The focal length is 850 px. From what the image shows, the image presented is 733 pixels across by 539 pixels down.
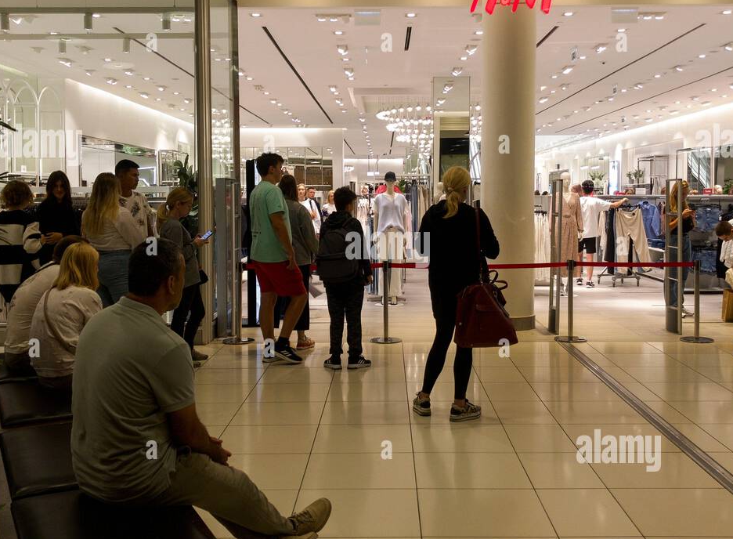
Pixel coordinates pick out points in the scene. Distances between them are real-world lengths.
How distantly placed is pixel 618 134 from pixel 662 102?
851 centimetres

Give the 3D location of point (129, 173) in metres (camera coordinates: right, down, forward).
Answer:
(-1.69, -0.68, 6.11)

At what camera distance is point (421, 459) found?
14.3ft

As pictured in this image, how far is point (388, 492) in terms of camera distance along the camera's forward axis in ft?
12.6

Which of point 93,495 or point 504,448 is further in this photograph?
point 504,448

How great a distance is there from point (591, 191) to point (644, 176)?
748 centimetres

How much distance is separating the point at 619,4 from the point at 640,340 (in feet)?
11.4

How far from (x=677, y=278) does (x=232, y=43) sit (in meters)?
5.11

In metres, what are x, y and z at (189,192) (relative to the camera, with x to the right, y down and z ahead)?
(-1.48, -0.64, 7.17)

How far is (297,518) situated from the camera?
3.14 m

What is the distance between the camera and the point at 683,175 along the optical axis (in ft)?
68.2

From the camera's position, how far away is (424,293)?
13.0 m

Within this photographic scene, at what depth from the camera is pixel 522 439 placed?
185 inches

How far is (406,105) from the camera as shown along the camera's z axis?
2013 cm

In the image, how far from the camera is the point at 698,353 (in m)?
7.34

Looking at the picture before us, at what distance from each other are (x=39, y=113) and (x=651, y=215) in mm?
10014

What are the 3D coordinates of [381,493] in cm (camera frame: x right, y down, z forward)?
(7, 101, 383)

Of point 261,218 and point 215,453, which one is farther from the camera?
point 261,218

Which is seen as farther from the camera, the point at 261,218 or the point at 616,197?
the point at 616,197

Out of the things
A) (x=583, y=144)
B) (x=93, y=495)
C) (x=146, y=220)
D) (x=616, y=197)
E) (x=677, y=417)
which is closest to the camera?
(x=93, y=495)

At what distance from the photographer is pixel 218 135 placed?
27.5 feet

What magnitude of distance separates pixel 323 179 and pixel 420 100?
286 centimetres

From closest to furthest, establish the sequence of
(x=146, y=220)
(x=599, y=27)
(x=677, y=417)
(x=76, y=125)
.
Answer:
(x=677, y=417) < (x=146, y=220) < (x=76, y=125) < (x=599, y=27)
